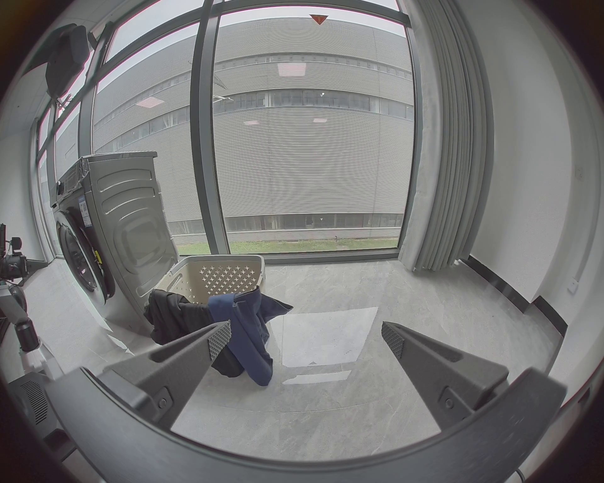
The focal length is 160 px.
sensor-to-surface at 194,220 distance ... 109 cm
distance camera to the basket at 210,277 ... 66 cm
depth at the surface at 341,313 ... 78 cm
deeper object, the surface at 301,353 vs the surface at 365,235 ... the surface at 365,235
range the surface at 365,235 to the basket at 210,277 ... 109 cm
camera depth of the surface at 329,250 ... 128 cm
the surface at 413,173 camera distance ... 103 cm
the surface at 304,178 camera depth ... 104 cm
